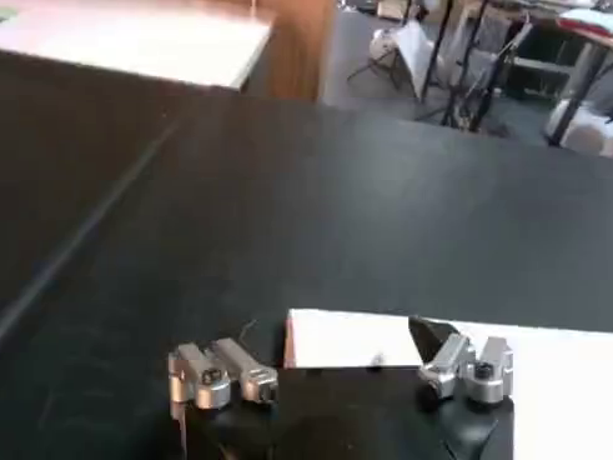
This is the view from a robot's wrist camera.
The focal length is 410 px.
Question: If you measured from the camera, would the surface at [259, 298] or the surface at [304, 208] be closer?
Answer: The surface at [259, 298]

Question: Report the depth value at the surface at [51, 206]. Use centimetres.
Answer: 33.2 cm

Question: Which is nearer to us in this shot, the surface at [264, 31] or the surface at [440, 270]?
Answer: The surface at [440, 270]

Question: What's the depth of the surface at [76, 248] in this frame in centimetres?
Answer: 29.9 cm

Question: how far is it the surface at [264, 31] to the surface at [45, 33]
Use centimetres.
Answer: 39.4 cm

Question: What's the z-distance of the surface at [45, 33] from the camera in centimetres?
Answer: 68.0 cm

